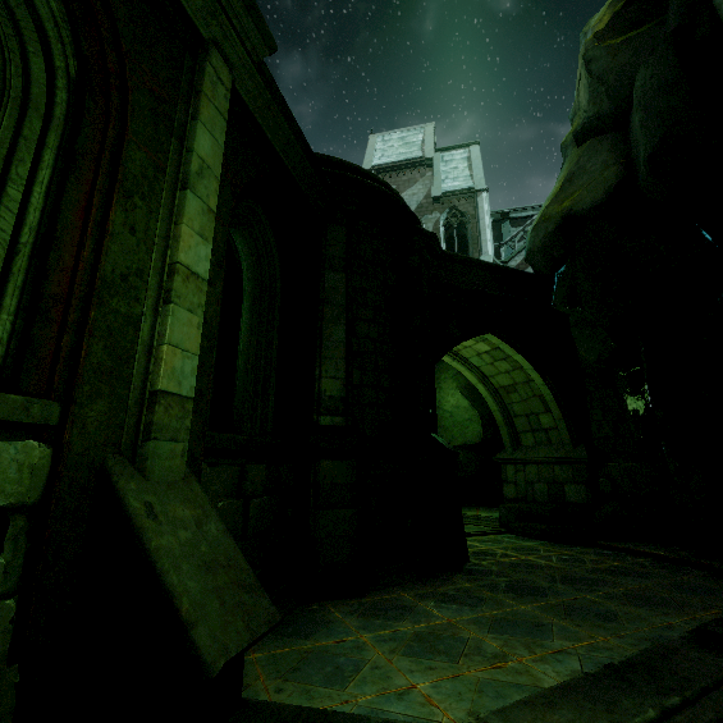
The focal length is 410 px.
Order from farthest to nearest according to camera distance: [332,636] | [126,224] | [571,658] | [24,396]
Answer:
[332,636] → [571,658] → [126,224] → [24,396]

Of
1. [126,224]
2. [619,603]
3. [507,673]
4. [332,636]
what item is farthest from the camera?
[619,603]

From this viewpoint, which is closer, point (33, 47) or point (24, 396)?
point (24, 396)

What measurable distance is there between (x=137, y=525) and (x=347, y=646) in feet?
9.11

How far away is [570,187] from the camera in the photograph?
38.1ft

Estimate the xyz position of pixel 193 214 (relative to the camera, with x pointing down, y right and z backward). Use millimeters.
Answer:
(-1533, -1721, -4190)

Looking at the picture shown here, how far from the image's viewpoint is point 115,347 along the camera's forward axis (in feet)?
11.3

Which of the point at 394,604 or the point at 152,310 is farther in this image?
the point at 394,604

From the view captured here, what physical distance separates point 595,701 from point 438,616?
2.25 m

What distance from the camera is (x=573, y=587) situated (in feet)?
21.5

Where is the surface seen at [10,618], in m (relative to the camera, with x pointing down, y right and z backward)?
(1.56, -2.14, -2.63)

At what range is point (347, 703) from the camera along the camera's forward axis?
3467mm

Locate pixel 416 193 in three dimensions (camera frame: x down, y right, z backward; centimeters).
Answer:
(-1258, 413, -2982)

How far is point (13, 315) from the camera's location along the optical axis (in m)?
3.03

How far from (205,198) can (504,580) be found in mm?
7313

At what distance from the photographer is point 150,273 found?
3.82 m

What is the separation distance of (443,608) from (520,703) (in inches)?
92.9

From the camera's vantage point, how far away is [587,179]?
1107 cm

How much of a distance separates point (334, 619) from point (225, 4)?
24.5ft

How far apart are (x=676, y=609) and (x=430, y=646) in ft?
11.9

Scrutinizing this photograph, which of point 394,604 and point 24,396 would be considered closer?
point 24,396

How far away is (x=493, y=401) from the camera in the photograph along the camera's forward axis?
1560cm

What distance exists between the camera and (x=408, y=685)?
147 inches
